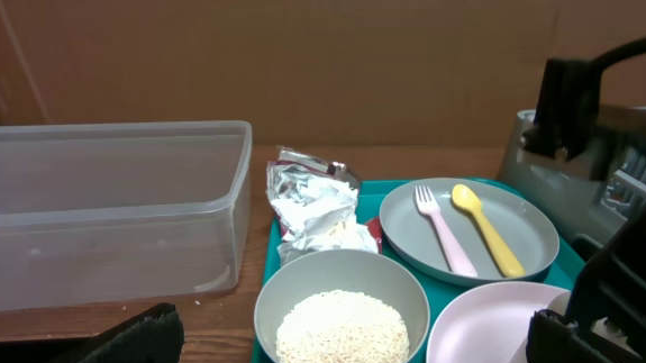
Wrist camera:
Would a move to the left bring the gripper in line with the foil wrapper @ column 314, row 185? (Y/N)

Y

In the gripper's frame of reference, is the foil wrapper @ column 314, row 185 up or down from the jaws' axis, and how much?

It's 90mm down.

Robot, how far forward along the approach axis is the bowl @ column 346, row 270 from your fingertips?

174mm more.

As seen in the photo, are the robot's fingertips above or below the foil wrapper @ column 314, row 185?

The robot's fingertips appear below the foil wrapper @ column 314, row 185 in the photo.

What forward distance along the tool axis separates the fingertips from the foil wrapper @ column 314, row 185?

Roughly 282mm ahead of the tips.

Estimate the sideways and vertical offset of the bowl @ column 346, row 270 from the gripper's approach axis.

Go 8mm left and 117mm down.

